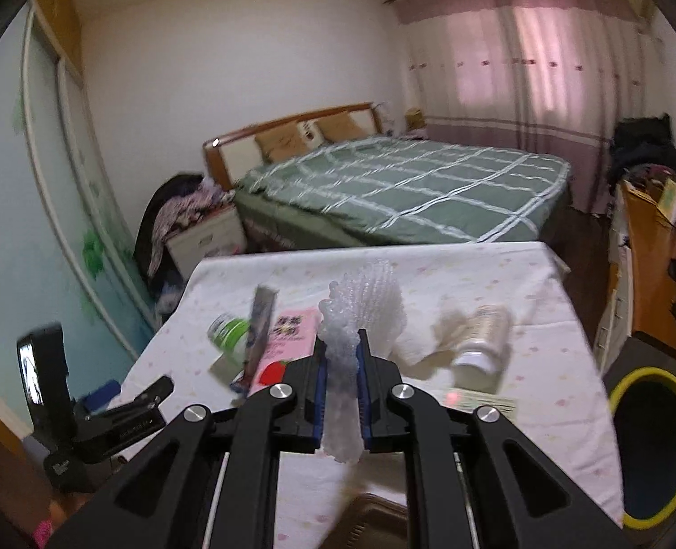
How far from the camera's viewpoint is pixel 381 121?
9.517 ft

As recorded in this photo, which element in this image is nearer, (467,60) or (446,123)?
(467,60)

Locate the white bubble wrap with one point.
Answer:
(365, 300)

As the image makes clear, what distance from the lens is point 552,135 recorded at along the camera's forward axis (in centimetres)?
183.7

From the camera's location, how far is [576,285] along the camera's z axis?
1.283 metres

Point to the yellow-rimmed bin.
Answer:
[652, 444]

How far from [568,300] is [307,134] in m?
2.605

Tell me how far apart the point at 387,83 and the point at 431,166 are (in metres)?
2.086

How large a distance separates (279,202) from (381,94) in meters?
2.344

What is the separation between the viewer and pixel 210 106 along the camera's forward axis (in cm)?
188.6

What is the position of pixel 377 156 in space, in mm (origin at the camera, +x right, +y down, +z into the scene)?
(327, -969, 2103)

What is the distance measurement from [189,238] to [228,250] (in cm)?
31.1

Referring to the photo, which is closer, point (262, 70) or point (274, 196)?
point (274, 196)

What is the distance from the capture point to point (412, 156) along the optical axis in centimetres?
192.8

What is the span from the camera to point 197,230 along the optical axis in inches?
71.53

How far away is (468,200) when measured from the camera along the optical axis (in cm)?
103.2

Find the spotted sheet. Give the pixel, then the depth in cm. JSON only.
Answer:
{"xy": [544, 359], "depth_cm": 22.2}

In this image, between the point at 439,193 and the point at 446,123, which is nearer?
the point at 439,193

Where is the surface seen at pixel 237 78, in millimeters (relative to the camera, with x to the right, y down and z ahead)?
(-909, -1769, 1908)

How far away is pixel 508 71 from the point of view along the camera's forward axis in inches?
71.55
